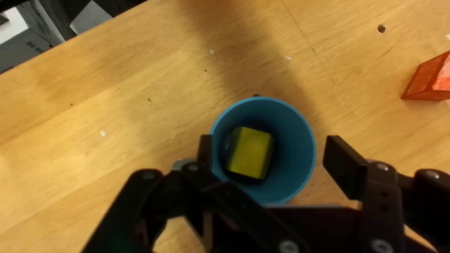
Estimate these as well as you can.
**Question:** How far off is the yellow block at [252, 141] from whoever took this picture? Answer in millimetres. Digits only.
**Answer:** 237

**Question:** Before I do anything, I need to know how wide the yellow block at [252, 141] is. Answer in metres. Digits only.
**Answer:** 0.039

